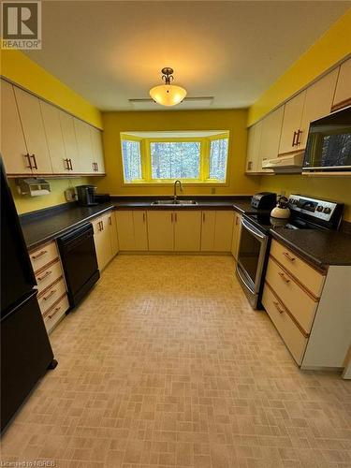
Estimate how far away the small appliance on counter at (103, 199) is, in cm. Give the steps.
Edges: (95, 198), (110, 198)
Actual span ≈ 27.8 cm
Span in the image = 110 − 95 = 15 px
Focal length ≈ 190 px
Depth = focal length × actual span / span in the image = 190 × 27.8 / 15 = 352.1 cm
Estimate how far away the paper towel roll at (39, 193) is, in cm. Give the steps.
Edges: (30, 193), (50, 192)
Actual span ≈ 22.2 cm
Span in the image = √((50 − 30)² + (193 − 192)²) = 20 px
Depth = focal length × actual span / span in the image = 190 × 22.2 / 20 = 210.9 cm
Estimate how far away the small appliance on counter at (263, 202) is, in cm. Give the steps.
Edges: (250, 200), (276, 200)
Actual span ≈ 35.3 cm
Span in the image = 276 − 250 = 26 px
Depth = focal length × actual span / span in the image = 190 × 35.3 / 26 = 258.0 cm
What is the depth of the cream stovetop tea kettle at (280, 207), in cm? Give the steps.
Edges: (281, 195), (281, 219)
Actual span ≈ 26.0 cm
Span in the image = 219 − 195 = 24 px
Depth = focal length × actual span / span in the image = 190 × 26.0 / 24 = 205.8 cm
